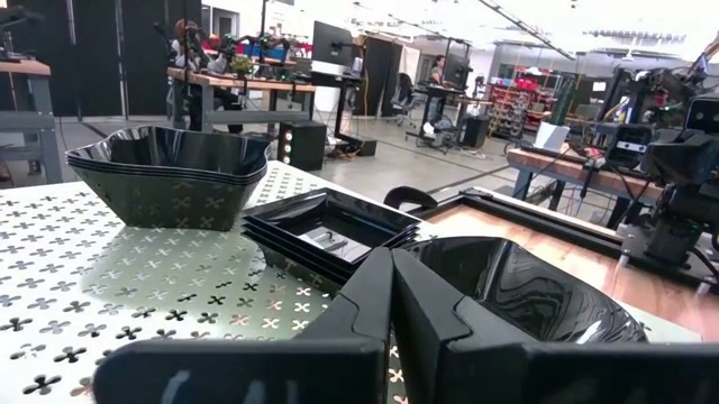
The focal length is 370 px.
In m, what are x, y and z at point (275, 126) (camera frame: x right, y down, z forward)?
(-0.967, -0.887, 4.099)

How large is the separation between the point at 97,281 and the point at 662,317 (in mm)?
616

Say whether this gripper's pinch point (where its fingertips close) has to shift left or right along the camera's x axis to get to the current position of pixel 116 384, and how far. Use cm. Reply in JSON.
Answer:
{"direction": "left", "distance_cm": 3.4}

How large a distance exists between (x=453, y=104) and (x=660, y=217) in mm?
5548

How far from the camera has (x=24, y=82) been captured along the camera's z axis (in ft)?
7.280

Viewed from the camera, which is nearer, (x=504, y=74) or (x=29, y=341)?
(x=29, y=341)

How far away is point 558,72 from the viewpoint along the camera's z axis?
208.29 inches

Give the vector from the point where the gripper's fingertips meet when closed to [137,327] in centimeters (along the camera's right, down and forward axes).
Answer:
(-8.6, 2.2, 1.3)

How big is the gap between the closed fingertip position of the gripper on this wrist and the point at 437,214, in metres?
0.620

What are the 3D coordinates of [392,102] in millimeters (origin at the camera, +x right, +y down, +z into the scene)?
(478, -1583, 5630)

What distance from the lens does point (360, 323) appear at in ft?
0.205

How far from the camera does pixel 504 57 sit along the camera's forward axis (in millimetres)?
5366

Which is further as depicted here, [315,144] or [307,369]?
[315,144]

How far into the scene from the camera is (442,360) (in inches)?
2.44

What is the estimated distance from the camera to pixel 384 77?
214.23 inches

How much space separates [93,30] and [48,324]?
4.717 m

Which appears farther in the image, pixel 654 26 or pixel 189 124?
pixel 654 26

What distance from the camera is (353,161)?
4.493 meters

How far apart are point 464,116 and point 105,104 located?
4890 millimetres

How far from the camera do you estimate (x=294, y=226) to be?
0.188 metres

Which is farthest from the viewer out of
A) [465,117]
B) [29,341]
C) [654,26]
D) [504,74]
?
[465,117]

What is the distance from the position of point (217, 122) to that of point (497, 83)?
4.145 meters

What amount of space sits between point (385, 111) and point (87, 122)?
152.18 inches

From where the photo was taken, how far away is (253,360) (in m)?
0.035

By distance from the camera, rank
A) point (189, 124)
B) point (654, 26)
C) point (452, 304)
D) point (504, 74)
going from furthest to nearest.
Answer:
point (504, 74)
point (654, 26)
point (189, 124)
point (452, 304)

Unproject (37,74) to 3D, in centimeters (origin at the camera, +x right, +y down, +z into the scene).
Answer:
(-182.3, -73.4, 202.9)

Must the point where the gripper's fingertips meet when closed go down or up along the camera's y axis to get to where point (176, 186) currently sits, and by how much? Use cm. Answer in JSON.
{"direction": "up", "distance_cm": 2.8}
